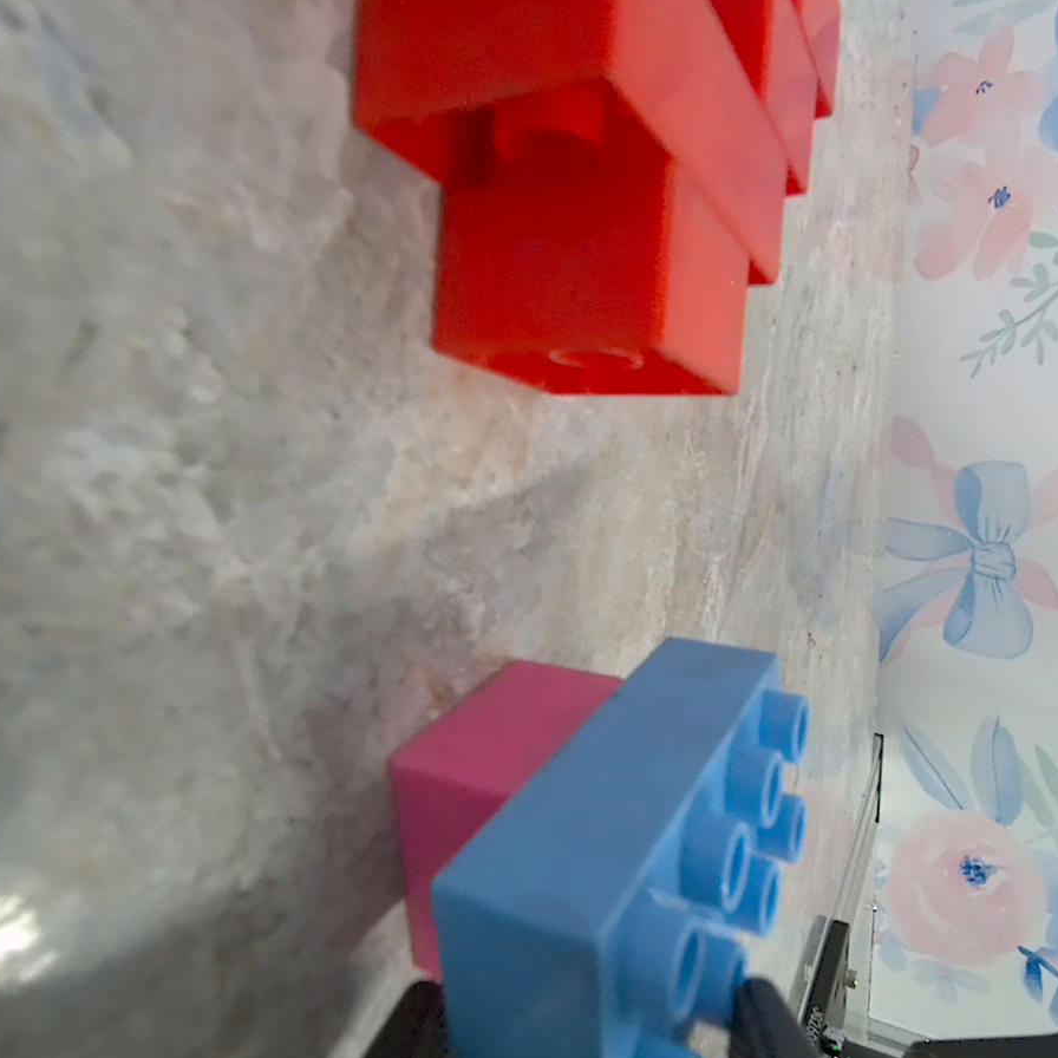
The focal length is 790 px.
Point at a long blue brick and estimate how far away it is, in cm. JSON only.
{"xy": [580, 918], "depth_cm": 7.3}
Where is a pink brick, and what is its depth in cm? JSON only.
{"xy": [467, 768], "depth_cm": 9.5}
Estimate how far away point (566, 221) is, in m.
0.088
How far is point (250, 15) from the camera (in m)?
0.069
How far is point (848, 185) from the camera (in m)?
0.334
